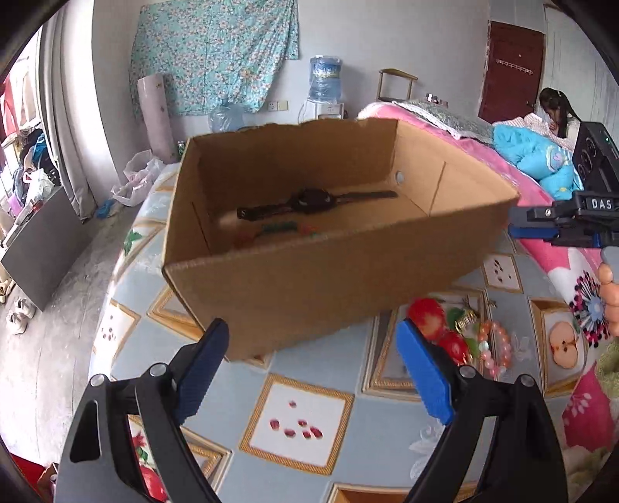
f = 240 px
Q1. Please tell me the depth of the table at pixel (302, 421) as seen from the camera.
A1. 0.141 m.

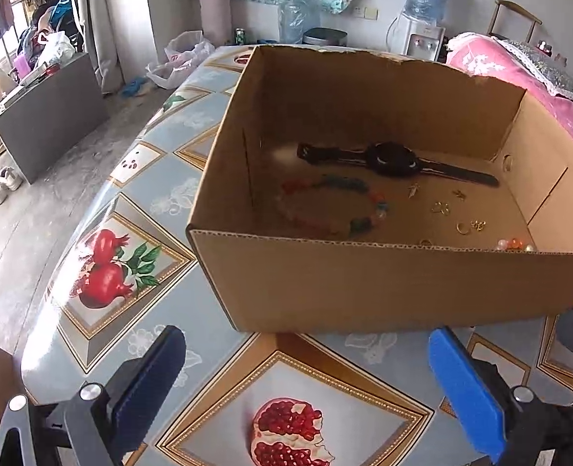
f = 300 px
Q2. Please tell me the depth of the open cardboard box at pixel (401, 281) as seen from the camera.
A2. 0.125 m.

